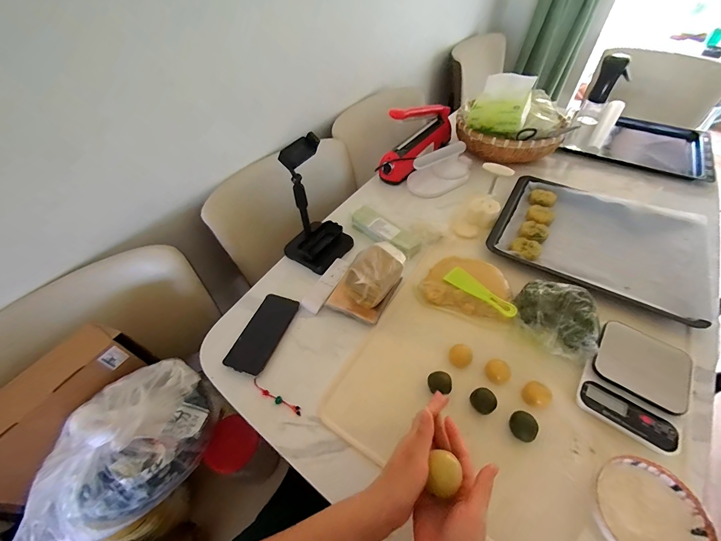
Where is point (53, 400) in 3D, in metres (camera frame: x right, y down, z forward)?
(-0.477, 0.201, 0.483)

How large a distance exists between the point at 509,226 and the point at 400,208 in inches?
10.63

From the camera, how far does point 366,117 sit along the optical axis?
0.983 meters

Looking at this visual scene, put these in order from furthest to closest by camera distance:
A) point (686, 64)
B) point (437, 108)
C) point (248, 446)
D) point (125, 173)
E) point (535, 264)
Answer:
point (686, 64), point (437, 108), point (535, 264), point (248, 446), point (125, 173)

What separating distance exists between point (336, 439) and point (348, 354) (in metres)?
0.137

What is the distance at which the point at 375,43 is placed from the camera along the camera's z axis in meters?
1.018

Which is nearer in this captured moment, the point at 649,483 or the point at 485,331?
the point at 649,483

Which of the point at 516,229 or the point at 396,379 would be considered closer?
the point at 396,379

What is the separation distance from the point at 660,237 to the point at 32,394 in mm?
1173

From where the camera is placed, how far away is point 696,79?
3.692ft

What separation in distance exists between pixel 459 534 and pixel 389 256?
394 millimetres

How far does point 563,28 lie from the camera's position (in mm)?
1433

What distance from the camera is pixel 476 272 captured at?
2.047 feet

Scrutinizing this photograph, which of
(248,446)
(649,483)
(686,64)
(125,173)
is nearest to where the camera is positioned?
(649,483)

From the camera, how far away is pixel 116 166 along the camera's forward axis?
0.484 meters

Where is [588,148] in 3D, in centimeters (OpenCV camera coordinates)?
(67.4, -36.0, 92.2)

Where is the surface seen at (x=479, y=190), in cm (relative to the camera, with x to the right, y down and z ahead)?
(32.1, -21.6, 84.1)

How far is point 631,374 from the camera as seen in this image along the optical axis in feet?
1.575

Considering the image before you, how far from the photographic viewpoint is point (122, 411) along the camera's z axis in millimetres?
486

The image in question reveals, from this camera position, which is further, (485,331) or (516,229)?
(516,229)

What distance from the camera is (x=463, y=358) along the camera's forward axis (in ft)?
1.744

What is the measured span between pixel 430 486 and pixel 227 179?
747 mm

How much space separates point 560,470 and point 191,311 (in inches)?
30.24
